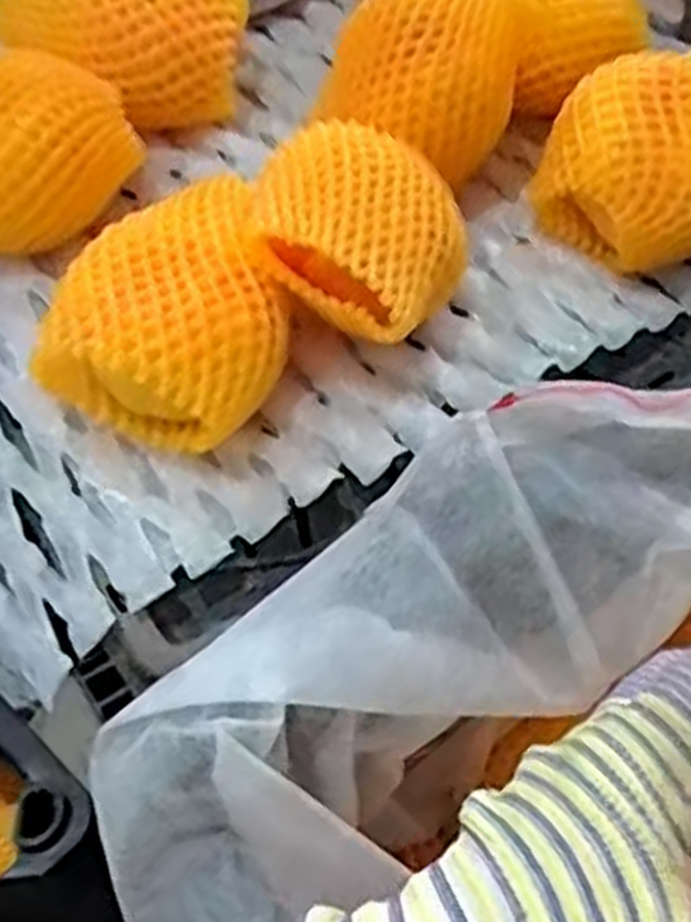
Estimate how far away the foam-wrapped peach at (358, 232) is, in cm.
41.6
